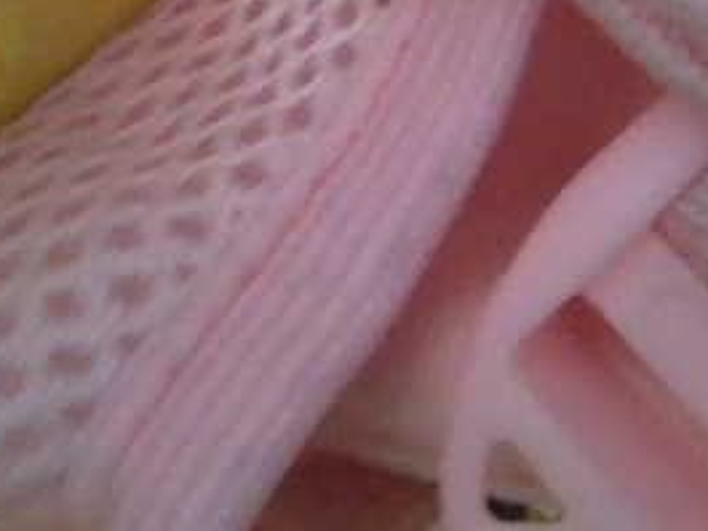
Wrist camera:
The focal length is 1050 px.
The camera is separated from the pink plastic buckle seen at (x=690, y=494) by 6.2 centimetres.
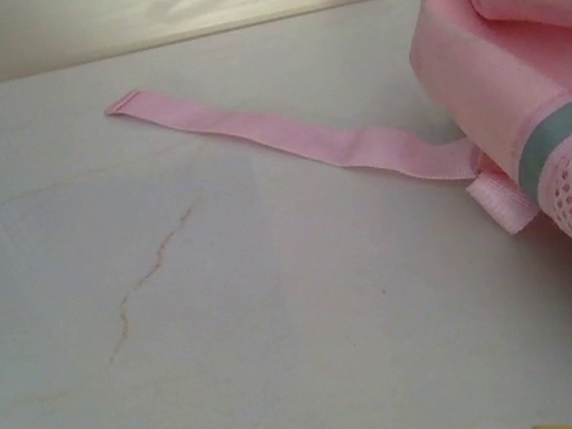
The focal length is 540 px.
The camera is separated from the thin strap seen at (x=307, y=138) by 30.7 centimetres.
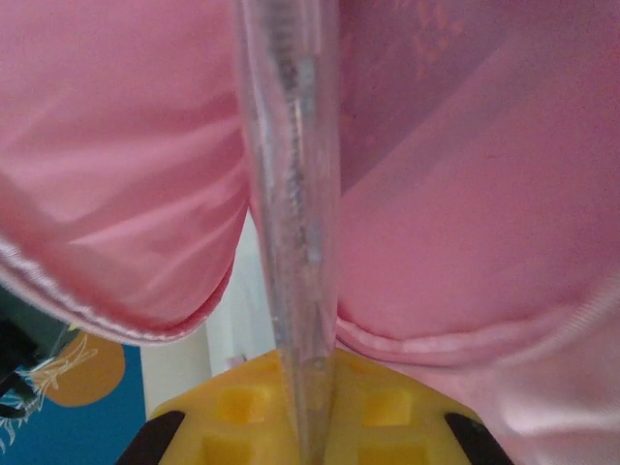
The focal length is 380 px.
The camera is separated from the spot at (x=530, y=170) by 13.5 centimetres.
